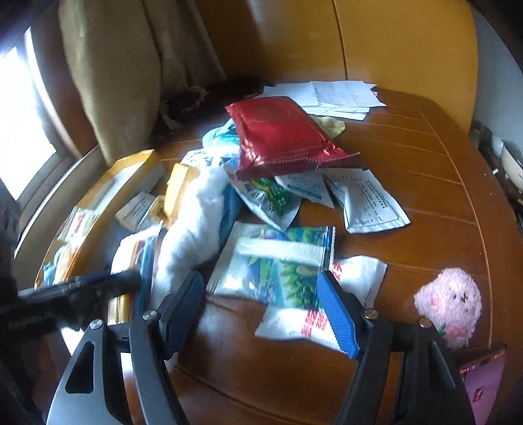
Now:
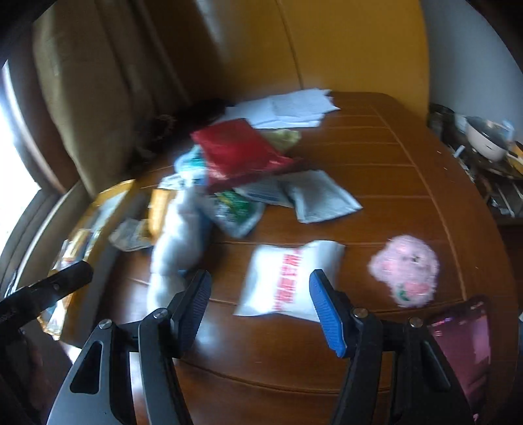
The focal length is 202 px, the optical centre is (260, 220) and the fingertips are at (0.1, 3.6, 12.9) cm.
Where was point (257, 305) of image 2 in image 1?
[284, 326]
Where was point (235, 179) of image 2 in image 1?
[274, 164]
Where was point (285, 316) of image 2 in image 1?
[312, 342]
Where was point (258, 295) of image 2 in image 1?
[286, 314]
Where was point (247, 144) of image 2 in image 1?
[293, 125]
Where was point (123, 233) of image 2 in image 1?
[134, 210]
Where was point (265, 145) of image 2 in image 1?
[314, 129]
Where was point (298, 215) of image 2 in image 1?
[342, 221]
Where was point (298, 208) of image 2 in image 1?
[344, 212]
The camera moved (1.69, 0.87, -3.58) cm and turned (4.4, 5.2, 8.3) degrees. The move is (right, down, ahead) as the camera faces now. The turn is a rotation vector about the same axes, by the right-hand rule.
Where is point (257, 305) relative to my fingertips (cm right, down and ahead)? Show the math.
In image 1: (284, 326)
Lens distortion: too large to triangulate
Depth by eye ≈ 15.1 cm
Right of the camera ≈ -0.2 cm
Down from the camera ≈ 6.8 cm
From the fingertips = (right, down, depth) − fingertips = (-0.2, 6.8, 15.1) − (0.1, 3.6, 12.9) = (-0.3, 3.2, 2.2) cm
Between the fingers? no
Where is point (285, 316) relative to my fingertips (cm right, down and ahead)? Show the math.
In image 1: (312, 342)
Lens distortion: too large to triangulate
Depth by eye ≈ 14.7 cm
Right of the camera ≈ 2.0 cm
Down from the camera ≈ 7.6 cm
From the fingertips = (right, down, depth) − fingertips = (2.0, 7.6, 14.7) − (0.1, 3.6, 12.9) = (1.9, 4.0, 1.8) cm
Between the fingers? no
